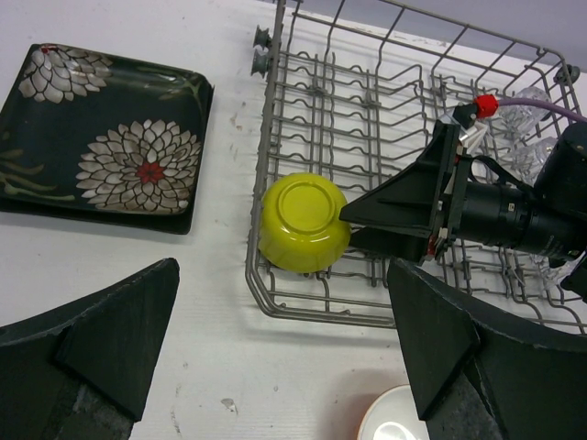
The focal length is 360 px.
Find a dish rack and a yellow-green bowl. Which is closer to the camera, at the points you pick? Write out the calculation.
Dish rack: at (358, 93), depth: about 52.8 cm
Yellow-green bowl: at (304, 237), depth: about 35.2 cm
Depths: 35.2 < 52.8
Closer: yellow-green bowl
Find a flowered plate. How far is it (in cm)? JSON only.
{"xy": [103, 132], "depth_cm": 39.3}
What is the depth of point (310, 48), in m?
0.540
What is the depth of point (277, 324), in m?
0.384
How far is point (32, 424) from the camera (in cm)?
7.3
